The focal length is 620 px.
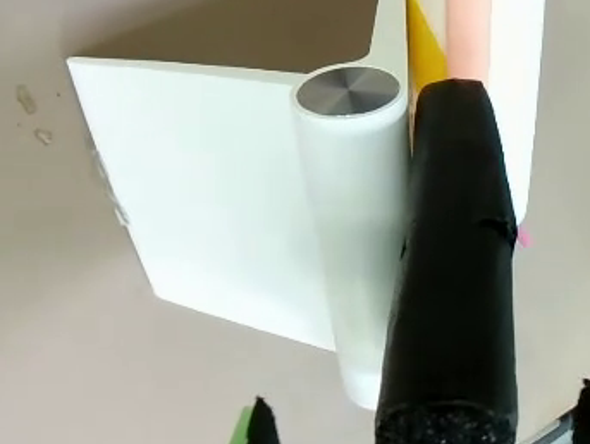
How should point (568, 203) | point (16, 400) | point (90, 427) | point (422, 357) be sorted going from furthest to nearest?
1. point (568, 203)
2. point (90, 427)
3. point (16, 400)
4. point (422, 357)

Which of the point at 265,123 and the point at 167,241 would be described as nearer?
the point at 265,123

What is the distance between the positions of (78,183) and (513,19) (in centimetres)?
15.0

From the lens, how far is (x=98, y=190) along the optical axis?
213 millimetres

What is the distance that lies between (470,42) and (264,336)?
18.2cm

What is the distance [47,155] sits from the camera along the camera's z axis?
0.649 feet

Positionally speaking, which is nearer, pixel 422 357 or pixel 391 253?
pixel 422 357

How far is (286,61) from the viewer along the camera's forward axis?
21.6 centimetres

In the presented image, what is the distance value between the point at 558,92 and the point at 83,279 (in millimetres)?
232

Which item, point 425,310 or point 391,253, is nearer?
point 425,310

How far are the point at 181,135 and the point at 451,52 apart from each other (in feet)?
0.256

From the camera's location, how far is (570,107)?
0.292 m

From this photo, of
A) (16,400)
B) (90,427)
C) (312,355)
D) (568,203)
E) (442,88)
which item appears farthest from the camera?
(568,203)

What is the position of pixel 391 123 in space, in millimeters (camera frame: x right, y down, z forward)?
(20, -20, 127)

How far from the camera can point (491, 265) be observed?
0.095m

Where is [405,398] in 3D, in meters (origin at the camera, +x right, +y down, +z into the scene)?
(0.014, 0.024, 0.081)

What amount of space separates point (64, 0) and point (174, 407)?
0.193 m

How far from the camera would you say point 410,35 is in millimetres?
163

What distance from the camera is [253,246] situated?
19.0 centimetres

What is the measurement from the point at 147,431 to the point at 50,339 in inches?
3.18

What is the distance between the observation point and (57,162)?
0.201 m

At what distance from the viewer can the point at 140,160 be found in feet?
0.634

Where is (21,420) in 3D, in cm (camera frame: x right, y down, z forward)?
(-12.4, 8.8, 25.3)
